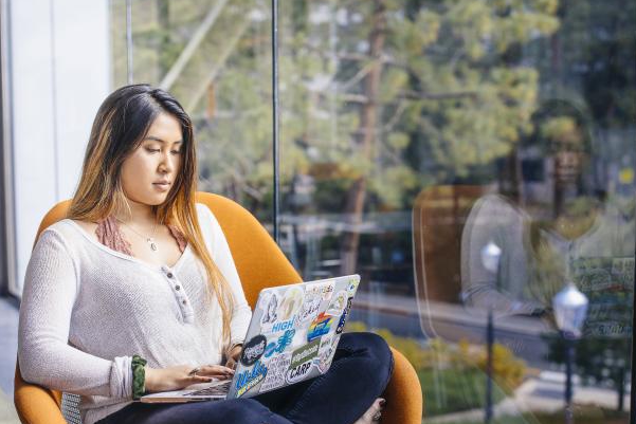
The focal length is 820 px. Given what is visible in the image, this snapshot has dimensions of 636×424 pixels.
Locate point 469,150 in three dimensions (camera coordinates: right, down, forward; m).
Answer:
(1.99, -0.80, 10.89)

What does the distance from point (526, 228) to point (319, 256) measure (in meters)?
2.41

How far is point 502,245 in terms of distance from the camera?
25.4 ft

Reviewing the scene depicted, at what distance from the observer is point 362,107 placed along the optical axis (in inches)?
447

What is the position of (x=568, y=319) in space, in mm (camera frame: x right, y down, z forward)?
(2805, 1209, 9239)

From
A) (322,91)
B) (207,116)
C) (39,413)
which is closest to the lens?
(39,413)

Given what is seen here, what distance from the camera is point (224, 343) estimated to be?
5.31 ft

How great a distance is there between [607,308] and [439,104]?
14.6ft

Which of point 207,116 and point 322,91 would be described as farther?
point 322,91

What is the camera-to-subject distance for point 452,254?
288 inches

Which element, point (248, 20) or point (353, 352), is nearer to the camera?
point (353, 352)

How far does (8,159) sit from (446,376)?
17.1 ft

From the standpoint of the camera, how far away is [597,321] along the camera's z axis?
28.8 ft

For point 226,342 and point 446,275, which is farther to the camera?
point 446,275

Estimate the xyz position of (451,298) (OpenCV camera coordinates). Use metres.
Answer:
(1.02, 0.66, 6.30)

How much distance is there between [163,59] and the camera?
818 cm

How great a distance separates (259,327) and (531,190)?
31.5 ft

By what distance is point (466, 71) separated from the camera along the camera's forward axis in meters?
10.8

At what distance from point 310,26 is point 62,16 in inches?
234

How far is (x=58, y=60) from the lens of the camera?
5472mm

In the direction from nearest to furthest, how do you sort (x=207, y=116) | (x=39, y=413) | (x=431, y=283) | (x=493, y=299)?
(x=39, y=413)
(x=431, y=283)
(x=493, y=299)
(x=207, y=116)

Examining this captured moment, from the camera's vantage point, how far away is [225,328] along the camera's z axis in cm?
162

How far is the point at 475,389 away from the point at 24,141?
576 cm
